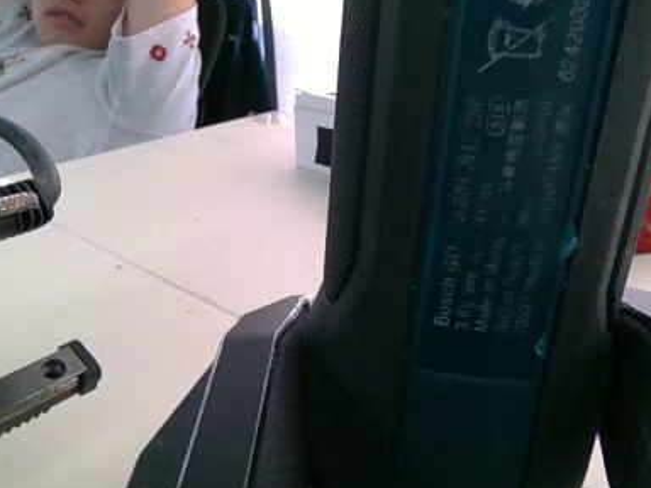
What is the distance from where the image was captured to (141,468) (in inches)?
2.48

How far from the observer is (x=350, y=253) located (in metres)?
0.072

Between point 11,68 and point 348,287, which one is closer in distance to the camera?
point 348,287

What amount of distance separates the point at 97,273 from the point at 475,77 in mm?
447

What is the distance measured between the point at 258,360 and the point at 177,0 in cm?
92.3

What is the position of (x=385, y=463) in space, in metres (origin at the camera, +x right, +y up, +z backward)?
(0.007, -0.026, -0.076)

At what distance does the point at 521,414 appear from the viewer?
7.1cm

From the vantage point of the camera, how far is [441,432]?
7.2 cm

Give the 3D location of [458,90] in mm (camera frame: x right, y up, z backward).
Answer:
(12, 14, -62)

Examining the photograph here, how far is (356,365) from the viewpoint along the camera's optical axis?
74 millimetres

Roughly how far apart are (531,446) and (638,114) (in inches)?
1.47

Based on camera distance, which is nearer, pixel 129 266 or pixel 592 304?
pixel 592 304

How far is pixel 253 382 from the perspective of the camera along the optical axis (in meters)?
0.071

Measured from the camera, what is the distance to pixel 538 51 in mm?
60

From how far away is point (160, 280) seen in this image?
45.9 cm

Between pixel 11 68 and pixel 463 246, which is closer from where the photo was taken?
pixel 463 246

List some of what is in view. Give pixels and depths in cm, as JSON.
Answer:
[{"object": "electric screwdriver", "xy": [500, 224], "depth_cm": 6.4}]
